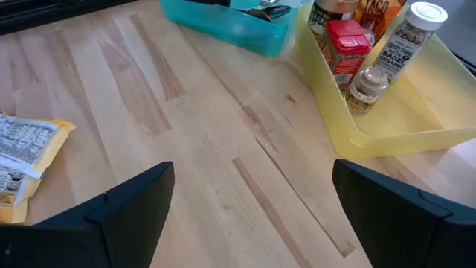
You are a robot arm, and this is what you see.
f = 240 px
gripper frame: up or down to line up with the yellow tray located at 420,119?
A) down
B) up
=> A
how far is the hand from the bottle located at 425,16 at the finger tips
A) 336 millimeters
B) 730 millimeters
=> A
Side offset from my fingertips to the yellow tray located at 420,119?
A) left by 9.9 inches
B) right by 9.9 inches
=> B
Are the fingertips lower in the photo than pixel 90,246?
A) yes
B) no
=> B
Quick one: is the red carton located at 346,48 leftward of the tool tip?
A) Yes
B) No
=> B
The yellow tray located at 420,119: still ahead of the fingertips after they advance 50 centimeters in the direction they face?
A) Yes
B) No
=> B
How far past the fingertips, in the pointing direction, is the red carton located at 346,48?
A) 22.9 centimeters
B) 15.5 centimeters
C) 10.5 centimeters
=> A
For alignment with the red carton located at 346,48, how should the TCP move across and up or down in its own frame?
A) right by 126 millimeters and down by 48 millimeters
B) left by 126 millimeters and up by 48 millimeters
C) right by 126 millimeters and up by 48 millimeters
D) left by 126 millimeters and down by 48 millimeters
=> C
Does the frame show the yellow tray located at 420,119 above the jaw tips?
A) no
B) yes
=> B
